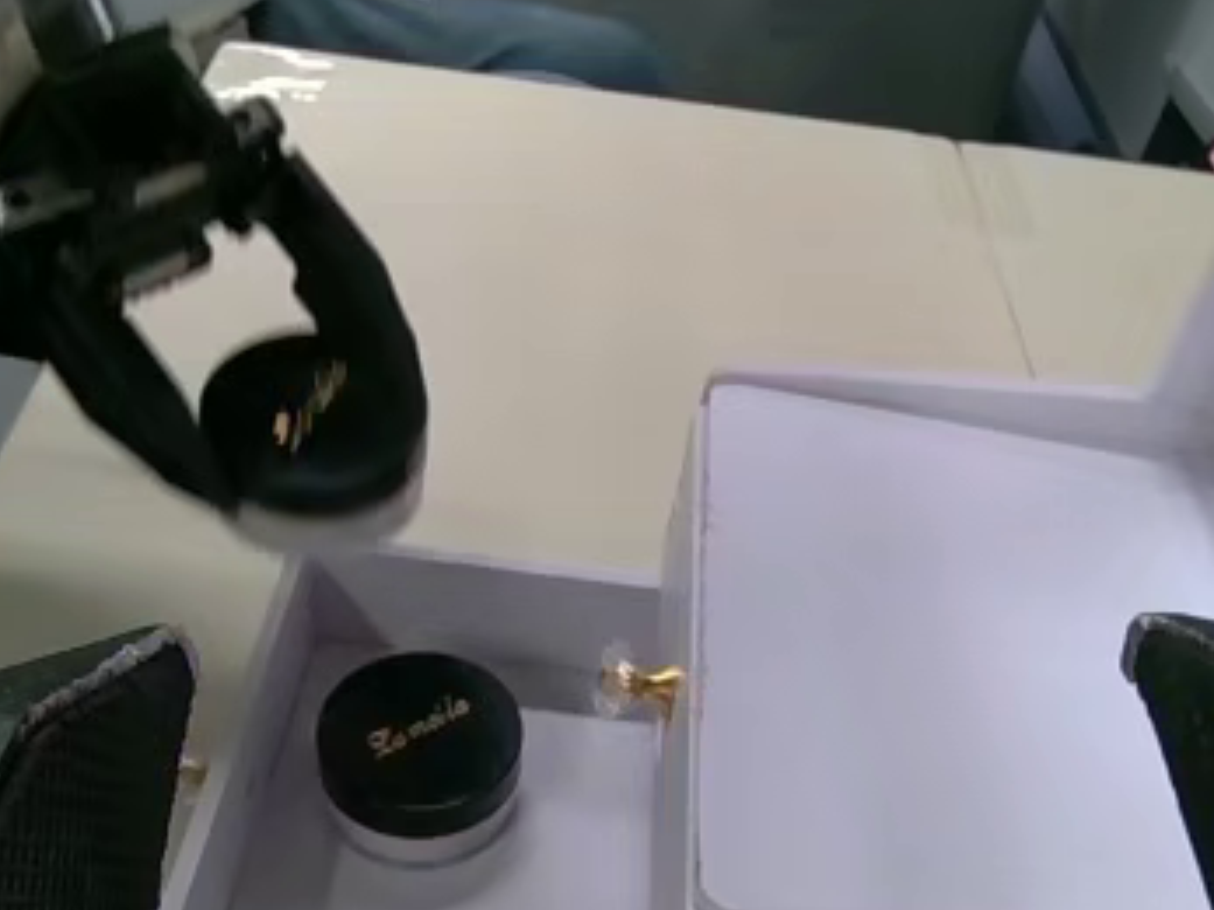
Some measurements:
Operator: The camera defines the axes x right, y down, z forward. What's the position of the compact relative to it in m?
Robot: [-0.033, 0.049, 0.350]
